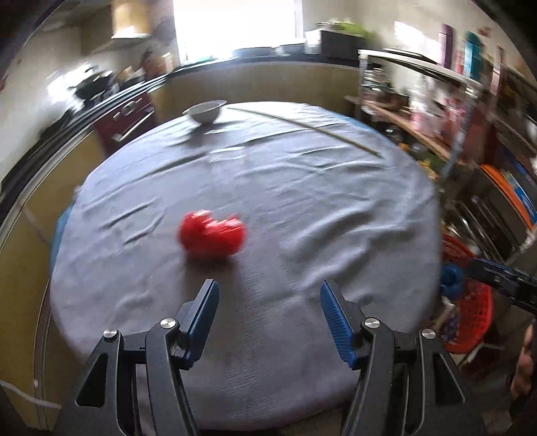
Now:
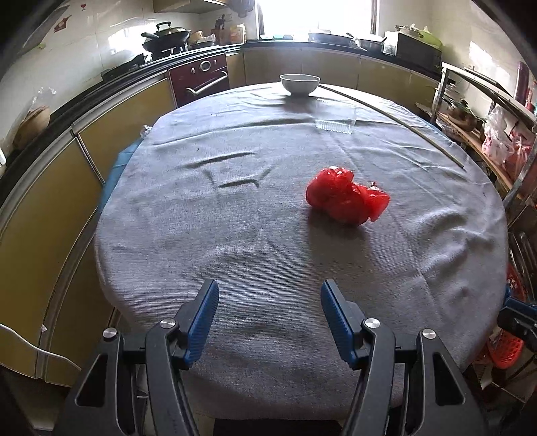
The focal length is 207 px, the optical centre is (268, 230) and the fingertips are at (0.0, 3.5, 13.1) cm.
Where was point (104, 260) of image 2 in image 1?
[59, 317]
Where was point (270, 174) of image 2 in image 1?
[160, 223]
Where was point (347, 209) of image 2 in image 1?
[205, 249]
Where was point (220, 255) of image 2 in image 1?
[125, 302]
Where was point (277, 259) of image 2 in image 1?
[162, 300]
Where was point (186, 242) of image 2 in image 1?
[105, 295]
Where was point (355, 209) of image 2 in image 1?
[211, 247]
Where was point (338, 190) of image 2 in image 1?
[195, 234]
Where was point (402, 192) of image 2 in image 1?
[285, 208]
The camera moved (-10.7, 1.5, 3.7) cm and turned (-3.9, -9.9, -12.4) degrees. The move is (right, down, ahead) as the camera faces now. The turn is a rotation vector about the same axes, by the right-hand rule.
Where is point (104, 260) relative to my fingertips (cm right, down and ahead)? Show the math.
Same point in image 1: (59, 317)
Lens distortion: too large to triangulate
Depth by eye ≈ 19.3 cm
Right of the camera ≈ -20.1 cm
Down from the camera ≈ 3.7 cm
Offset = (right, down, depth) - fingertips = (-20.1, 3.7, 19.3) - (0.0, 3.5, 13.1) = (-20.1, 0.2, 6.2) cm
Between the fingers? no
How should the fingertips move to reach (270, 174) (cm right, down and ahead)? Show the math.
Same point in image 1: (160, 223)
Lens distortion: too large to triangulate
Depth by eye ≈ 27.0 cm
Right of the camera ≈ 0.3 cm
Down from the camera ≈ -7.5 cm
Offset = (right, down, depth) - fingertips = (0.3, -7.5, 27.0) - (0.0, 3.5, 13.1) = (0.3, -11.0, 13.9) cm
Between the fingers? no
